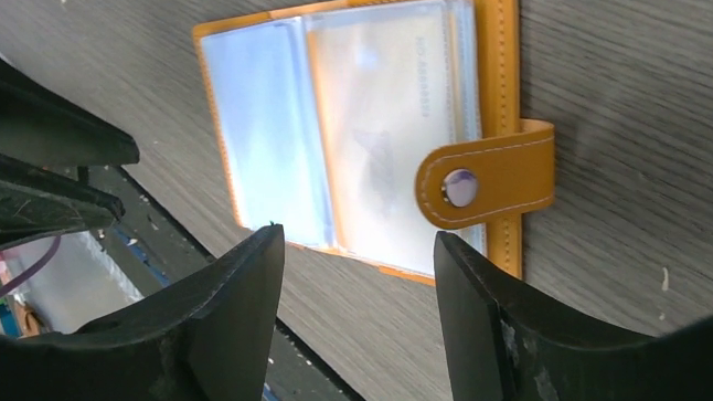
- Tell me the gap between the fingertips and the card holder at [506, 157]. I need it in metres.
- 0.054 m
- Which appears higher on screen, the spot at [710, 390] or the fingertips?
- the fingertips
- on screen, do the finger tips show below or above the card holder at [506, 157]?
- below
